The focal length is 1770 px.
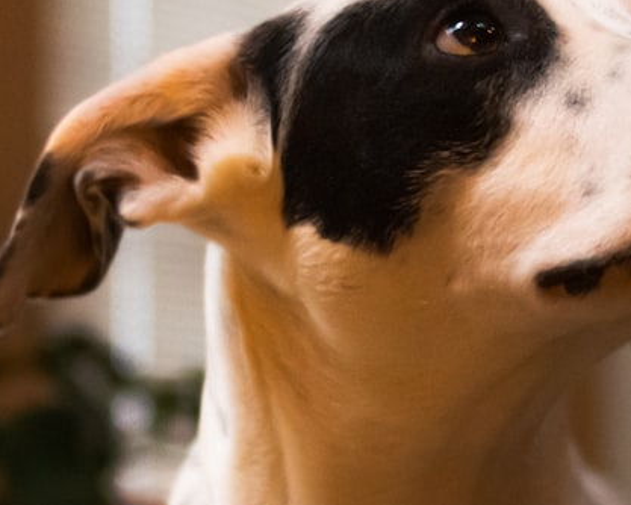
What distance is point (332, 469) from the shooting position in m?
1.23

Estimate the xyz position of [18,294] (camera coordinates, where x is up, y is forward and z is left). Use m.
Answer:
(-0.03, 1.29, 0.21)

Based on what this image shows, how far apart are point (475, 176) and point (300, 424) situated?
0.23 m

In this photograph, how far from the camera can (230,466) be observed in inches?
51.3

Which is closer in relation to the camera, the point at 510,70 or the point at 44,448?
the point at 510,70

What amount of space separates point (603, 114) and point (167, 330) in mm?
2720

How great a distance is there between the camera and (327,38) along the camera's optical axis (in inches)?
47.9

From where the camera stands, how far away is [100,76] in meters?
3.80

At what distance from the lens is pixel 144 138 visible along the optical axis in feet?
4.22

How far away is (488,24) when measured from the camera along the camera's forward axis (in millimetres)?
1182

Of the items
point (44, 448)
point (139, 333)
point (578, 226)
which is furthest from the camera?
point (139, 333)

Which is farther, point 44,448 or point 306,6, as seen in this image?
point 44,448

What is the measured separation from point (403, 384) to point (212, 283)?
21 centimetres

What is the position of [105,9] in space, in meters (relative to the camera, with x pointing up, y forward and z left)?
(0.52, 3.83, 0.45)

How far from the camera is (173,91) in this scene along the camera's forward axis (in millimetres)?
1259

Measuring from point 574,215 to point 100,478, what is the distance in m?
1.68

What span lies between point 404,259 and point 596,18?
0.21 meters

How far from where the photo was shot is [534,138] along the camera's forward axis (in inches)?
44.2

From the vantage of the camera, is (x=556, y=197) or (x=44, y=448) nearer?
(x=556, y=197)

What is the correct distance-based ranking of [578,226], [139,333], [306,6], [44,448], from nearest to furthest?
1. [578,226]
2. [306,6]
3. [44,448]
4. [139,333]

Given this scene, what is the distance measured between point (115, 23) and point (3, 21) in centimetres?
27

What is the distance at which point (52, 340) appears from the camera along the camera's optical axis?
289cm

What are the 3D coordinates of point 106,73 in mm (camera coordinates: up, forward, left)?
(379, 3808, 441)
